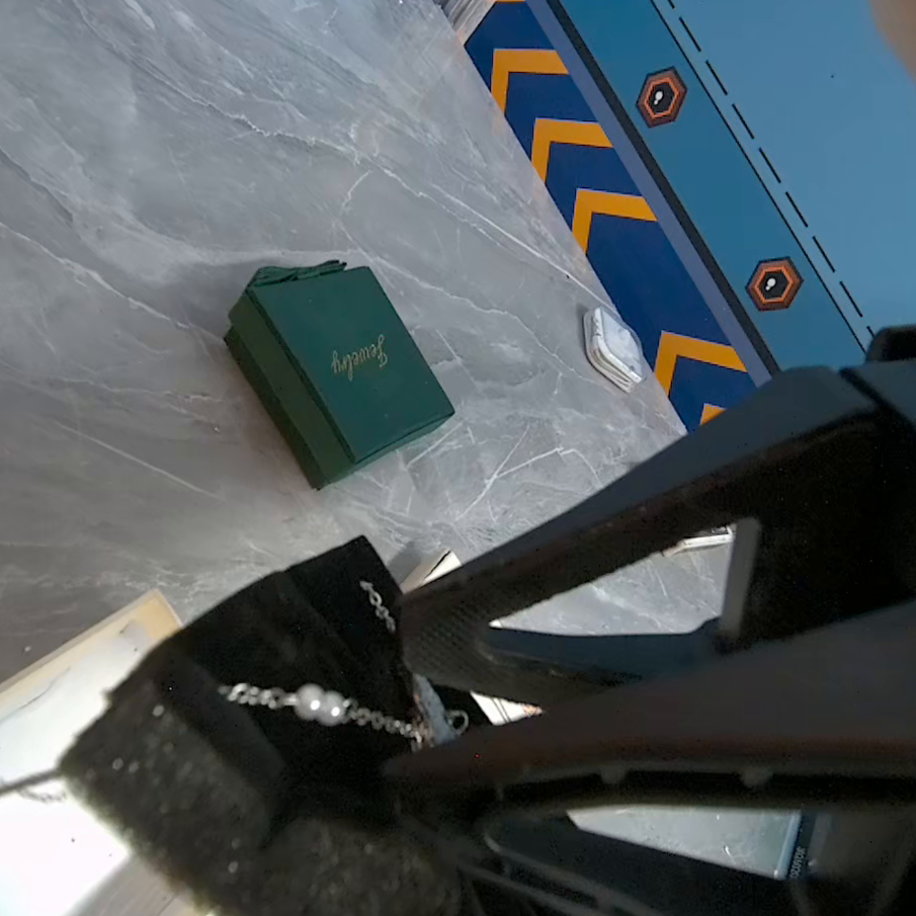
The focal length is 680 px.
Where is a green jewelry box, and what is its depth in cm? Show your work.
Location: (334, 365)
Edges: (274, 267), (386, 452)
Size in pixels = √((386 − 274)² + (452 − 267)²) = 216 px
Real size ≈ 9.5 cm
Depth = focal length × real size ÷ size in pixels = 680 × 9.5 ÷ 216 = 29.9 cm
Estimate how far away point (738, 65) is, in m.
0.60
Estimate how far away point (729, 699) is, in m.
0.08
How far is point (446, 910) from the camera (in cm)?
8.4
